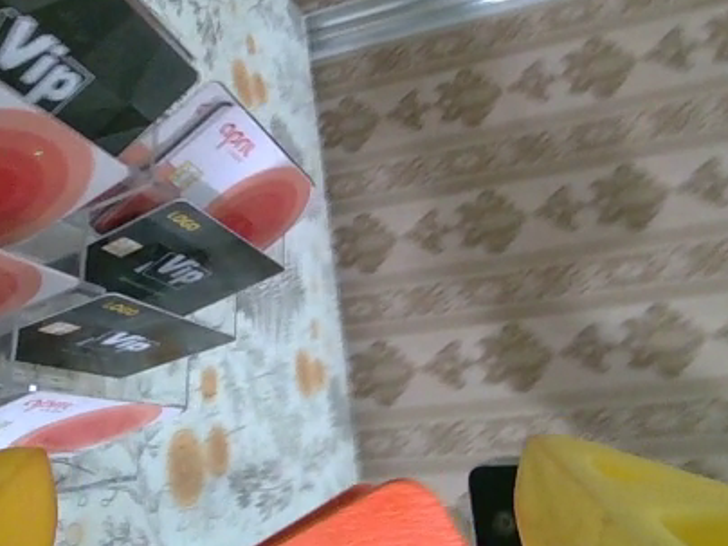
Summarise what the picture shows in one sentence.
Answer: A close view from a gripper with yellow fingers shows black and white-and-red cards in a clear holder on a pale patterned surface, beside a beige and brown patterned area.
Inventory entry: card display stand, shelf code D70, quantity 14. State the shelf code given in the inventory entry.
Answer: The shelf code is D70.
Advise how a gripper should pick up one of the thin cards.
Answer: Pinch it gently by its edges.
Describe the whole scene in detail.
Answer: Several black and white-and-red cards stand in a clear holder on the left, on a pale surface patterned with grey drawings and orange-brown spots. To the right is a beige and brown patterned surface with rows of ornate motifs. Yellow gripper fingers show at the bottom corners, with an orange-red object between them near the bottom edge.
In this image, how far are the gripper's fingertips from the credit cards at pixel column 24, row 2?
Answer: 10.6 cm
